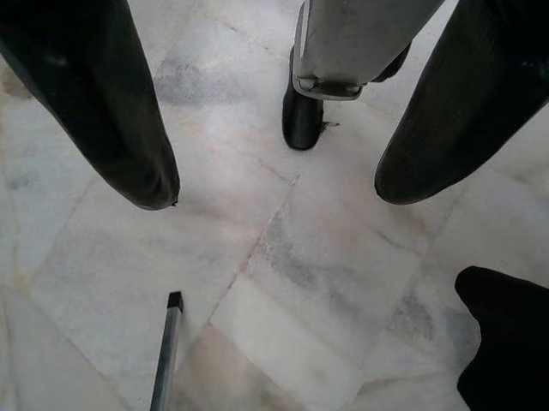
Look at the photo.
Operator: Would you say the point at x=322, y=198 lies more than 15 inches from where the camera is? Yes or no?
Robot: Yes.
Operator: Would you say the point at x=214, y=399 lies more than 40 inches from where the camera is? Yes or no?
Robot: No.
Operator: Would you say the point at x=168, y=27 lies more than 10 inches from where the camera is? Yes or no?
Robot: Yes.
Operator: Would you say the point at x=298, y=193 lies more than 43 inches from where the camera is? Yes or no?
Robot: No.
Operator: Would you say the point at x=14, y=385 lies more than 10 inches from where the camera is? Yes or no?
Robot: Yes.
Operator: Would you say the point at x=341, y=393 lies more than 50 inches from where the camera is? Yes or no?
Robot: No.
